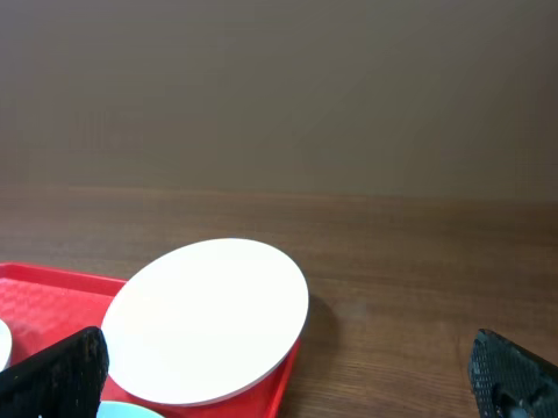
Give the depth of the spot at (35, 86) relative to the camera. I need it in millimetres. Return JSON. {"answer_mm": 661}
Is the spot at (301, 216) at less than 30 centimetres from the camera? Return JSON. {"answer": false}
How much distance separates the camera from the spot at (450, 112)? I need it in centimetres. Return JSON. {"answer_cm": 53.5}
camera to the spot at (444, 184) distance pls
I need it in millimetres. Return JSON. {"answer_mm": 583}
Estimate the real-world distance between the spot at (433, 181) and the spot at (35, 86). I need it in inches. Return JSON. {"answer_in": 27.2}
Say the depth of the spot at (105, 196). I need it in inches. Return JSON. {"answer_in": 28.1}
